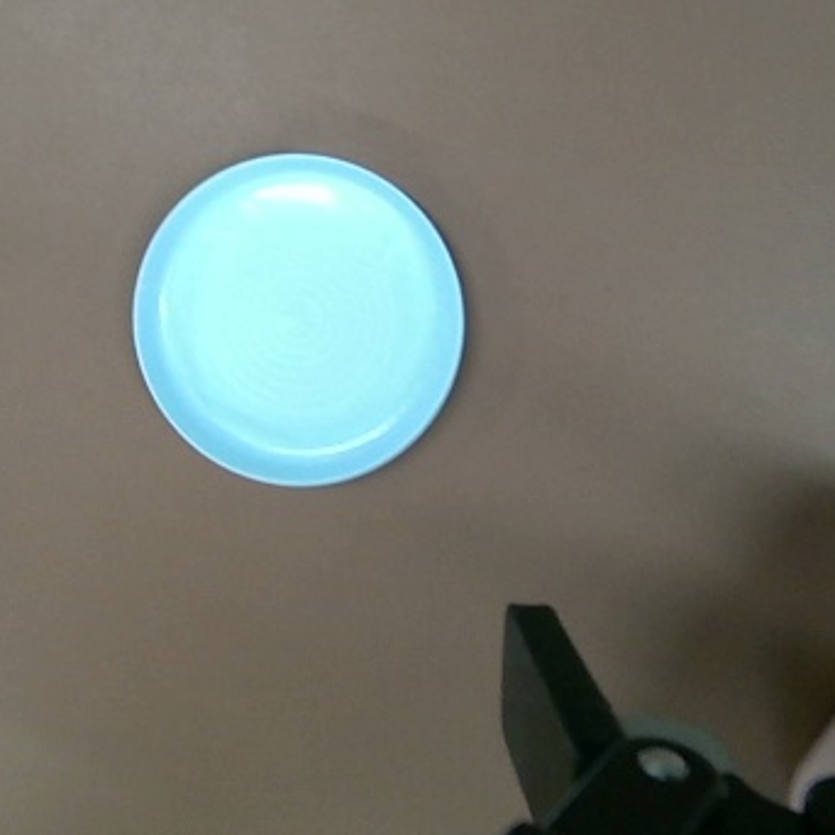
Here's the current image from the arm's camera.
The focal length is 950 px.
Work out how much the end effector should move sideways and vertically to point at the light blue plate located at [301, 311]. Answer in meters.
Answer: right: 0.020 / up: 0.022
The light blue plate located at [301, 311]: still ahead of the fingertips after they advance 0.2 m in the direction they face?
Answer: yep
